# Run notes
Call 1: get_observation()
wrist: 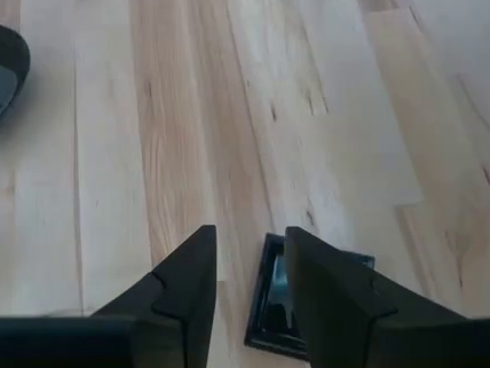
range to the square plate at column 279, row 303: 8.4 inches
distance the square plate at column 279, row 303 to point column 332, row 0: 9.0 inches
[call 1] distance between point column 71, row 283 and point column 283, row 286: 5.0 inches
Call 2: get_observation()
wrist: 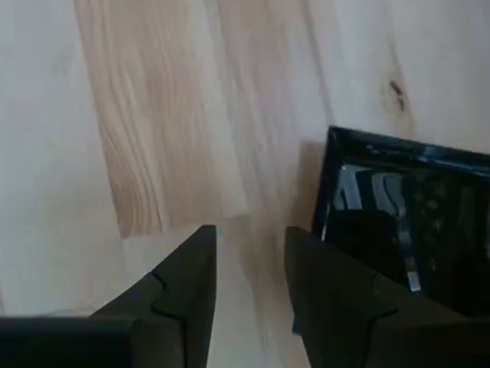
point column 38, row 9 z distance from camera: 4.8 inches
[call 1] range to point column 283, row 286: 8.5 inches
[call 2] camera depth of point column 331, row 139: 4.5 inches
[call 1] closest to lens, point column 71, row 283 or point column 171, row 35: point column 71, row 283
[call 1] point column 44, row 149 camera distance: 9.6 inches
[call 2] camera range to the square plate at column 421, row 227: 4.6 inches
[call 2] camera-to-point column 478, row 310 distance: 4.5 inches
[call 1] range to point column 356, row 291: 2.7 inches
